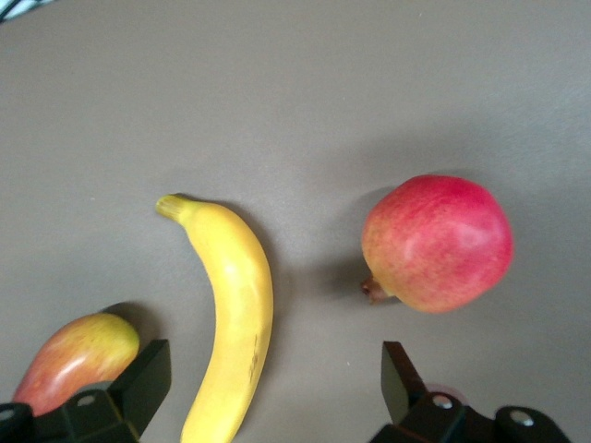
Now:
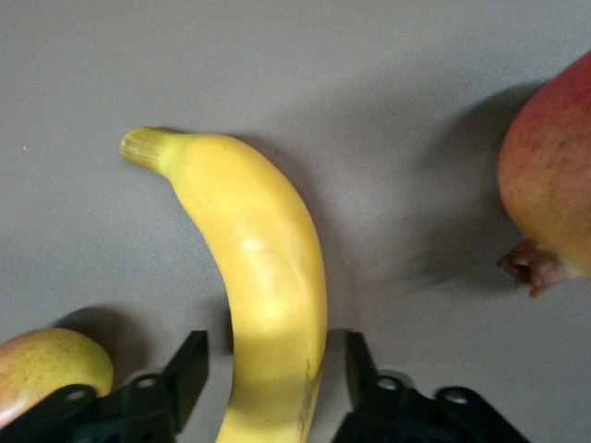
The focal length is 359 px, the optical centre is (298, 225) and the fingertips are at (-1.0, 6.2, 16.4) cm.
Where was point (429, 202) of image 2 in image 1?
[337, 248]
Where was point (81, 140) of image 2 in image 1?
[129, 197]
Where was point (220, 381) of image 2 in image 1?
[206, 346]
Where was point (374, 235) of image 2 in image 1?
[304, 266]
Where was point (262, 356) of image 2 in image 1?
[231, 331]
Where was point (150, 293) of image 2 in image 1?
[164, 295]
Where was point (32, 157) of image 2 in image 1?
[96, 205]
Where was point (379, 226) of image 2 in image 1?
[307, 261]
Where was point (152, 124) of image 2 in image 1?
[176, 191]
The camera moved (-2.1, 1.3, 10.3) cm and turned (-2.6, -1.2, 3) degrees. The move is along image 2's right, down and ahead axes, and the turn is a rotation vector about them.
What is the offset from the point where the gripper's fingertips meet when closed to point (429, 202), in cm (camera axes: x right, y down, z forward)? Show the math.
Match in image 1: (337, 248)
Lens distortion: small
Corrected for the turn = (337, 248) rotated by (2.6, 1.2, -3) degrees = (345, 229)
Disparity in x = 345 - 429 = -84 px
Pixels from centre = 345 - 298 = 47 px
Depth = (focal length × move right - pixels from centre × move ahead) / disparity = (359 × (-2.1) - 47 × 10.3) / (-84) = (-753.9 - 484.1) / (-84) = -1238 / (-84) = 14.7 cm
Right of the camera = (x - centre x) × depth / focal length = (429 - 298) × 14.7 / 359 = 5.4 cm
Down from the camera = (y - centre y) × depth / focal length = (202 - 225) × 14.7 / 359 = -0.9 cm
From the fingertips = (right, down, depth) - fingertips = (5.4, -0.9, 14.7) - (-1.0, 6.2, 16.4) = (6.4, -7.1, -1.7) cm
Is that point where the fingertips would close? no
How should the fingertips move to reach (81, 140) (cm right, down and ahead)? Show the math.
Match in image 1: (129, 197)
Lens distortion: small
Corrected for the turn = (129, 197) rotated by (2.6, 1.2, -3) degrees = (136, 190)
Disparity in x = 136 - 81 = 55 px
Pixels from centre = 136 - 298 = -162 px
Depth = (focal length × move right - pixels from centre × move ahead) / disparity = (359 × (-2.1) - (-162) × 10.3) / 55 = (-753.9 - (-1668.6)) / 55 = 914.7 / 55 = 16.6 cm
Right of the camera = (x - centre x) × depth / focal length = (81 - 298) × 16.6 / 359 = -10.0 cm
Down from the camera = (y - centre y) × depth / focal length = (140 - 225) × 16.6 / 359 = -3.9 cm
From the fingertips = (right, down, depth) - fingertips = (-10.0, -3.9, 16.6) - (-1.0, 6.2, 16.4) = (-9.0, -10.1, 0.2) cm
Is that point where the fingertips would close? no
